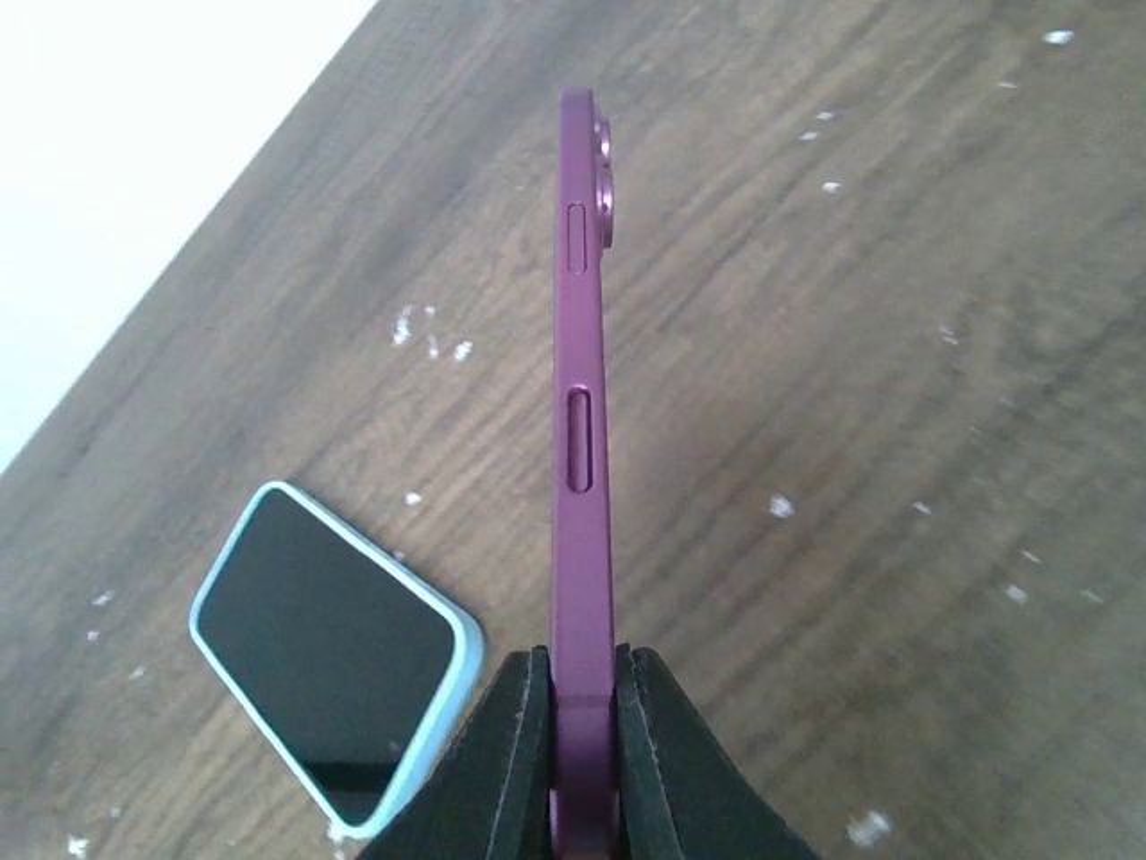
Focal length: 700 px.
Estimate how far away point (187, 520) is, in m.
0.362
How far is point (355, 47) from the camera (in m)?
0.479
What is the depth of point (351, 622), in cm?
24.8
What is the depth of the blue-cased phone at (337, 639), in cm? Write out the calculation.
True size: about 8.0 cm
Opposite edges: (266, 737), (396, 561)
Size in pixels = sqrt((396 - 266)^2 + (737 - 561)^2) = 219 px
Depth = focal length * true size / size in pixels = 700 * 8.0 / 219 = 25.6 cm
